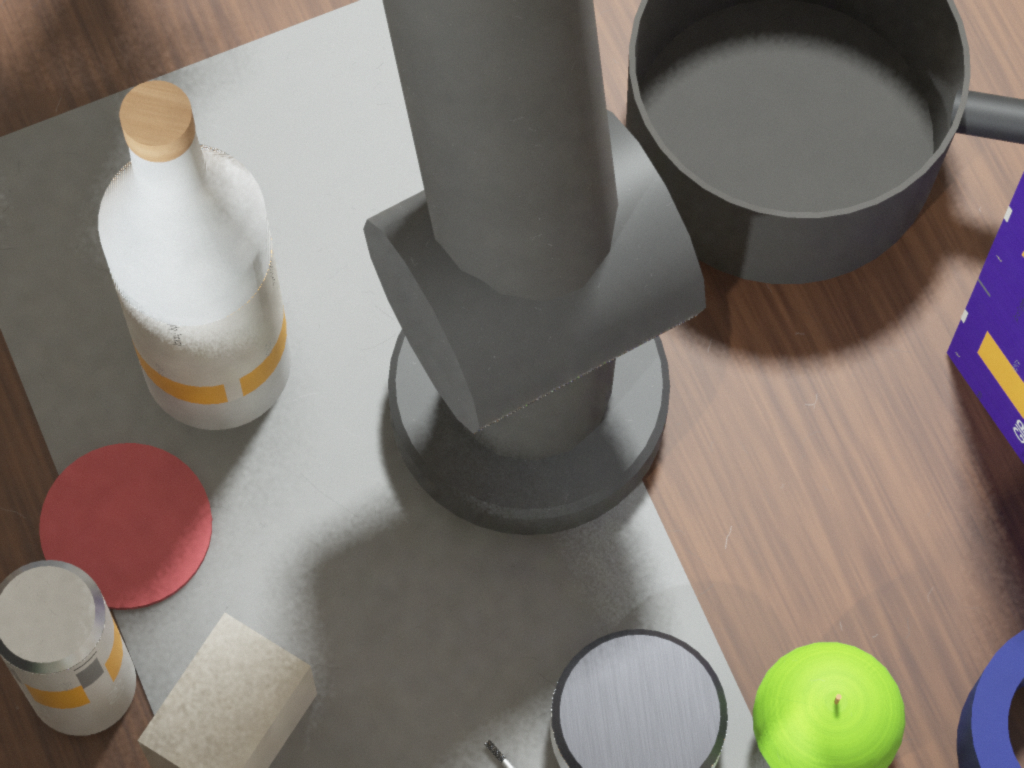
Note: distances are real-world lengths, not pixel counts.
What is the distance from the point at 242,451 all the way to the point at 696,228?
256mm

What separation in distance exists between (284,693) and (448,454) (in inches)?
5.87

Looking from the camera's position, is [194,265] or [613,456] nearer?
[194,265]

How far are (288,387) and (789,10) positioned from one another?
1.108ft

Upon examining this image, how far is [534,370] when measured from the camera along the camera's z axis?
130.0 cm

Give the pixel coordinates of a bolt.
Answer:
(498, 754)

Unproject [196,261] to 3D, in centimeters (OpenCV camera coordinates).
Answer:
(-14.0, -5.4, 131.9)

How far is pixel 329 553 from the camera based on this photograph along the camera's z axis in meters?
1.49

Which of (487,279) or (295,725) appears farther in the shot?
(295,725)

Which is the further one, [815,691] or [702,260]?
[702,260]

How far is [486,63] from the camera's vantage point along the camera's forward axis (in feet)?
3.74

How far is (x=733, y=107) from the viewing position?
157.0 cm

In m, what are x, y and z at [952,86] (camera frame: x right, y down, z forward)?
(0.223, -0.151, 1.510)

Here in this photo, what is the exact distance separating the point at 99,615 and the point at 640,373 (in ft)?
1.01

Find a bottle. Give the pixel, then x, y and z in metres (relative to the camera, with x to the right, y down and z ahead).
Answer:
[194,267], at (-0.141, -0.052, 1.322)

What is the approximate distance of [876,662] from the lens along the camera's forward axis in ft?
4.66

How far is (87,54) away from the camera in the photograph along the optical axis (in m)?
1.58

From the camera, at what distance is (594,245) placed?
1.28 m

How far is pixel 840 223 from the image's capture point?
57.61 inches
